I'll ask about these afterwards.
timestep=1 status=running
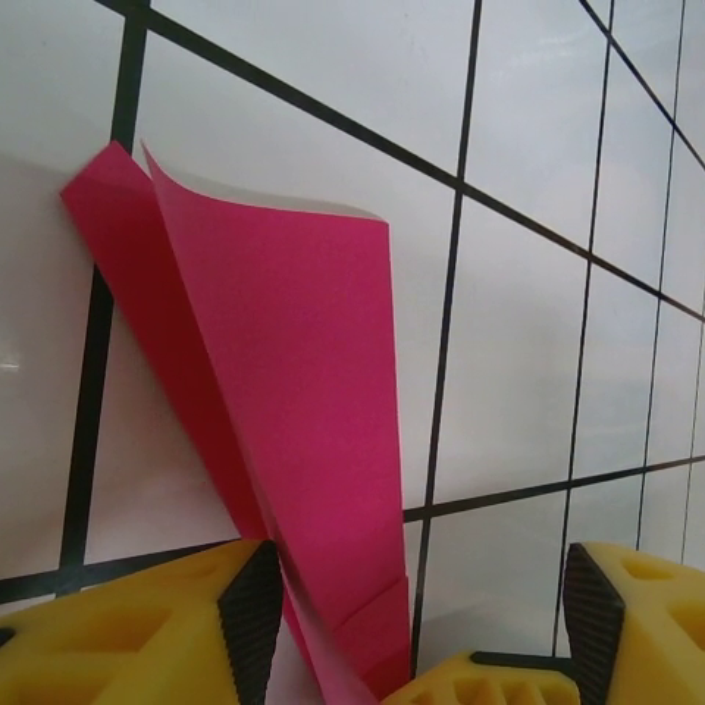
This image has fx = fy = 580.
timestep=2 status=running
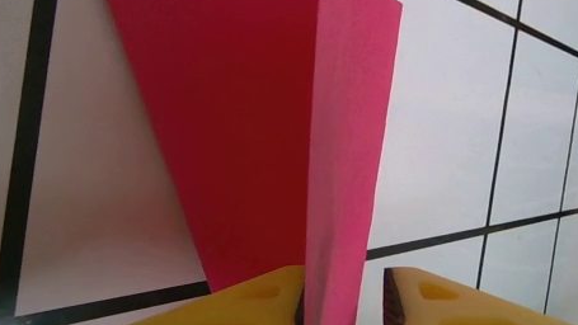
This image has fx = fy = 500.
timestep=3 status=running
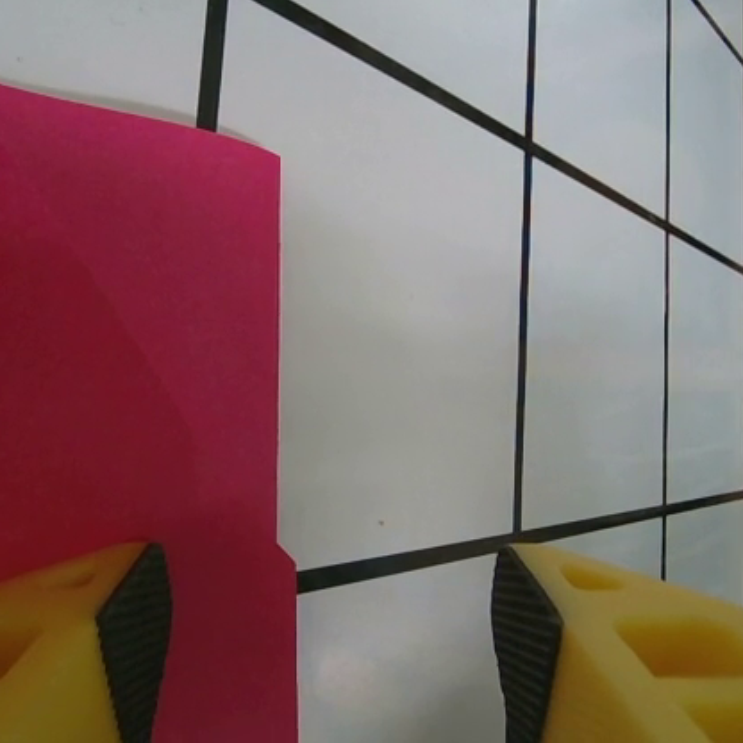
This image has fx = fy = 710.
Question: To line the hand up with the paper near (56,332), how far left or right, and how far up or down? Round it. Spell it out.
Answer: left four centimetres / up three centimetres

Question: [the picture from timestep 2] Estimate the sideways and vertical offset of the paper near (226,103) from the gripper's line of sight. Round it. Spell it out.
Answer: left three centimetres / up two centimetres

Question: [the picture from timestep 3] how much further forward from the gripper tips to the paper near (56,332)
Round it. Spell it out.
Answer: one centimetre

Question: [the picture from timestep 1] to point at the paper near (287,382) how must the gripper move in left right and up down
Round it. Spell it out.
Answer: left three centimetres / up one centimetre

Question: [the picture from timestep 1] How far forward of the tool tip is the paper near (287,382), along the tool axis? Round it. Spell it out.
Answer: four centimetres

